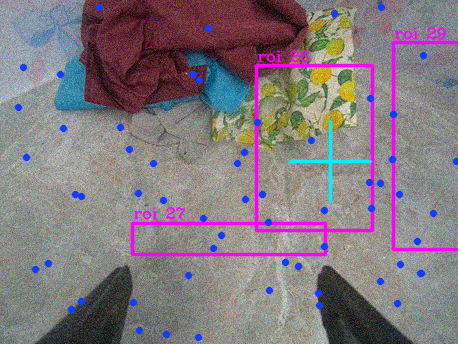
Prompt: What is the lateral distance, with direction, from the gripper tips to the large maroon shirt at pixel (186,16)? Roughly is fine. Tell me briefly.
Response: About 0.04 m left.

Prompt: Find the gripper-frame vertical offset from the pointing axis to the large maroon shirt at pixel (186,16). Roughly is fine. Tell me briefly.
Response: Looks like 0.10 m up.

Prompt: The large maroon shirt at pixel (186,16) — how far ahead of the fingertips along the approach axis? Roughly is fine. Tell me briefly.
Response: The large maroon shirt at pixel (186,16) is 0.25 m ahead.

